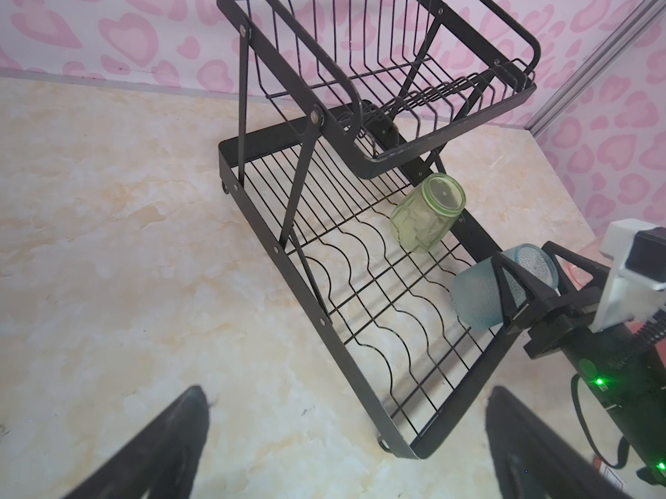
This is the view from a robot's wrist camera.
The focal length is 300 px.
Would you say the dish rack at <402, 346> is less than 9.6 inches from the gripper's fingertips? no
